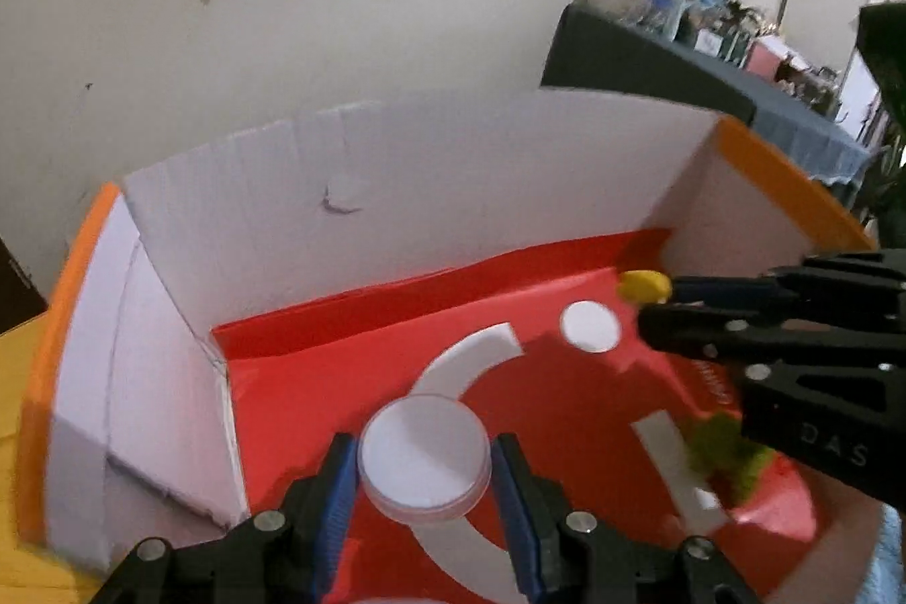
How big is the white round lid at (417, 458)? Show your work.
Actual size ≈ 3.7 cm
Edges: (358, 464), (489, 452)
Size in pixels = √((489 − 358)² + (464 − 452)²) = 132 px
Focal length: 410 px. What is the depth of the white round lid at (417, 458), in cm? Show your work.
Distance = focal length × actual size / size in pixels = 410 × 3.7 / 132 = 11.5 cm
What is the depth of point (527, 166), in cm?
15.8
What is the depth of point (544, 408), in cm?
17.6
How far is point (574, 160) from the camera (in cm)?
16.1
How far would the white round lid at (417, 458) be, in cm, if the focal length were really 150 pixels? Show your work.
Distance = focal length × actual size / size in pixels = 150 × 3.7 / 132 = 4.2 cm
